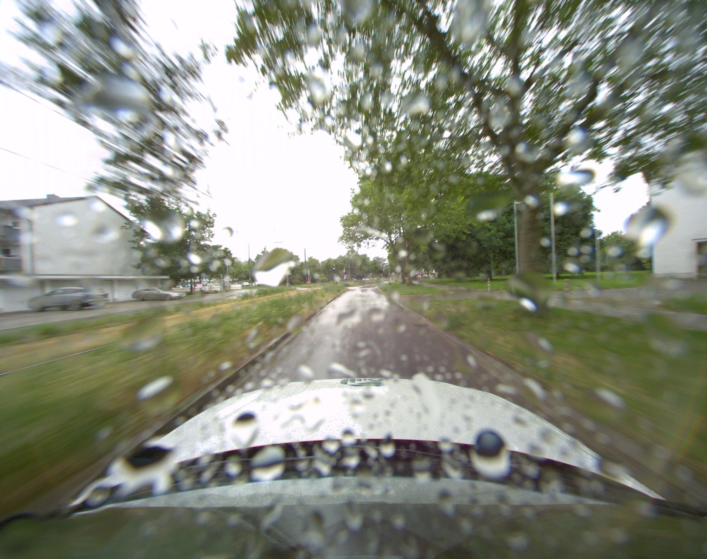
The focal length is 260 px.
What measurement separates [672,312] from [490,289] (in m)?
12.6

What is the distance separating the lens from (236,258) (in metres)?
58.2

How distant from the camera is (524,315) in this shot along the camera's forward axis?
293 inches

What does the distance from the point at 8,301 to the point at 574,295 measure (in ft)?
118

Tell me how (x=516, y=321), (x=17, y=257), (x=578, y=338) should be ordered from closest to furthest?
(x=578, y=338) → (x=516, y=321) → (x=17, y=257)

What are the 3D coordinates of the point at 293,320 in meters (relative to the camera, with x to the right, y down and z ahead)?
(-2.16, 1.37, 8.75)

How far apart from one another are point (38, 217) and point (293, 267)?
50859mm

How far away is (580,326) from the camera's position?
623 centimetres

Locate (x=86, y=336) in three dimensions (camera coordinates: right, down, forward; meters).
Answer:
(-8.89, 1.88, 8.64)

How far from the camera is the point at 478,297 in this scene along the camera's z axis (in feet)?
48.7

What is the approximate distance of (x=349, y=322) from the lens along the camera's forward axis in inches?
368

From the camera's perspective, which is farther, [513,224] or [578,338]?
[513,224]

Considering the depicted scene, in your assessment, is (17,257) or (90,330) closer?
(90,330)

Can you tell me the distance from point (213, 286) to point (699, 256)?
6467 cm

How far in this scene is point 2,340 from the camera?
7.89 meters

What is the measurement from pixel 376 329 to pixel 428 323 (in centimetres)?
198

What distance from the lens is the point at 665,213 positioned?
2214 cm

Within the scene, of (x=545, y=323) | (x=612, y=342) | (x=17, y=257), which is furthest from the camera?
(x=17, y=257)

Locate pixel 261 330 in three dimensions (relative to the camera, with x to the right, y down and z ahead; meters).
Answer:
(-2.51, 1.34, 6.83)

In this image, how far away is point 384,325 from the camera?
8602 mm

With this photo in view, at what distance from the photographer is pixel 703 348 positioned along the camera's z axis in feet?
14.3

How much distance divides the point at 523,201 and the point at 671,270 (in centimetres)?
2627

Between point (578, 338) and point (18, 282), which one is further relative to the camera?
point (18, 282)
